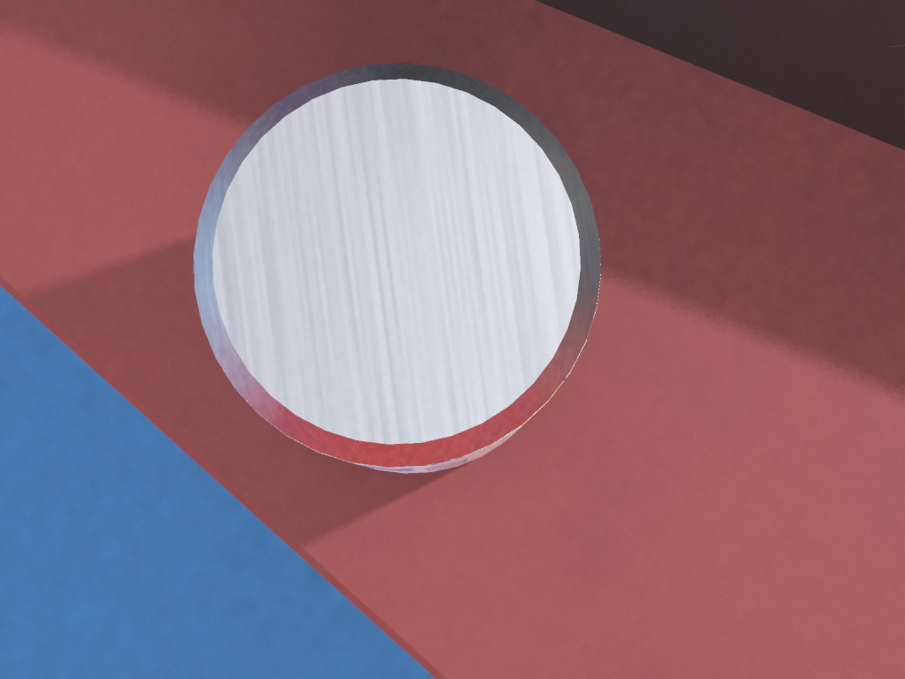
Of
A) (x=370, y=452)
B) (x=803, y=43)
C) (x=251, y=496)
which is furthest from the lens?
(x=251, y=496)

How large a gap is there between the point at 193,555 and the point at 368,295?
3.042 ft

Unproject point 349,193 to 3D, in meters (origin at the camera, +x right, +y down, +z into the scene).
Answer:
(-0.019, -0.026, 0.304)

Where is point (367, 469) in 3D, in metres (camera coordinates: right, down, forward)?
(-0.021, 0.032, 0.409)

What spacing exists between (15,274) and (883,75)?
0.210 metres

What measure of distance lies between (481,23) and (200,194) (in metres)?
0.081

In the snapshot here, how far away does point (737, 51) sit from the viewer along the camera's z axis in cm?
39.4

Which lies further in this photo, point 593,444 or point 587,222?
point 593,444

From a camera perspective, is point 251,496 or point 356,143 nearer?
point 356,143

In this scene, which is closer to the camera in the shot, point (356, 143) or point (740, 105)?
point (356, 143)

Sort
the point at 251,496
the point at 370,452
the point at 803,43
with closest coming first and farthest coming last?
the point at 370,452 < the point at 803,43 < the point at 251,496

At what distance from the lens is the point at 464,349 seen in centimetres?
30.1

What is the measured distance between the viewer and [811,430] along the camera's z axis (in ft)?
1.345

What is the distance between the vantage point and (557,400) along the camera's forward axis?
0.411 meters

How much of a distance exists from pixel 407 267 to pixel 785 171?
14.7 centimetres

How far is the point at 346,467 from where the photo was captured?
1.343 feet

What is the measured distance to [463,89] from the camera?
30.6 cm

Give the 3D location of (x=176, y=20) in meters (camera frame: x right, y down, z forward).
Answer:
(-0.068, -0.079, 0.419)

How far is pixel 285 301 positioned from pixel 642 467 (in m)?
0.136

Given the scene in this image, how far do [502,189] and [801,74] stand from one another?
0.119 metres

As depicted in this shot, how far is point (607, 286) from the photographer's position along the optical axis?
41.3 cm

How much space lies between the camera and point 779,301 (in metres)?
0.413

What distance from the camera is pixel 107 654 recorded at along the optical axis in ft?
3.915
